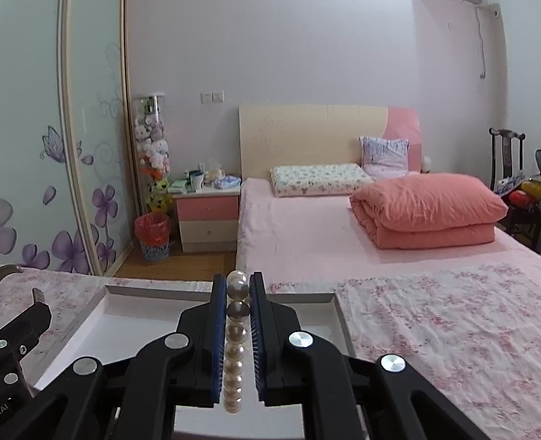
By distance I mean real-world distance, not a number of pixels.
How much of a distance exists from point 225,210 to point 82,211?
937 millimetres

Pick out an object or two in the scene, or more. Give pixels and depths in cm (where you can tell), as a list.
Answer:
- white pearl bracelet (234, 370)
- tray (337, 322): 34.2 cm

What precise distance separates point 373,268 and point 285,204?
76.0 cm

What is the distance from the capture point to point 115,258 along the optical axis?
184.6 centimetres

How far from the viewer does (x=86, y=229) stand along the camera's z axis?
147.8cm

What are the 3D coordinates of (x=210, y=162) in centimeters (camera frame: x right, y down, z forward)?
(-46.3, -44.6, 225.2)

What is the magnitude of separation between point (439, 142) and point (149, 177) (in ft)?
8.09

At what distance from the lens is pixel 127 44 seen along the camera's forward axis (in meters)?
1.87

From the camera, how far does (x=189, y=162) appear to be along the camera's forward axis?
223.8cm

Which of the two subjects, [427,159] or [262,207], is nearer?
[262,207]

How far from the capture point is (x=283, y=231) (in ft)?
4.59

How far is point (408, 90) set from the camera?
214.3 cm

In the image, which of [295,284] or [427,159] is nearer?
[295,284]

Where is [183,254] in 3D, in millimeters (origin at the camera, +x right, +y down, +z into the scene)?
(-625, 251, 2083)

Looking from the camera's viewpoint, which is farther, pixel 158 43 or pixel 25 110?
pixel 158 43

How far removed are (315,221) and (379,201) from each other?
374 millimetres

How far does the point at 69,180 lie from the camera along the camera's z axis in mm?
1346

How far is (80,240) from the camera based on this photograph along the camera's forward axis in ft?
4.74
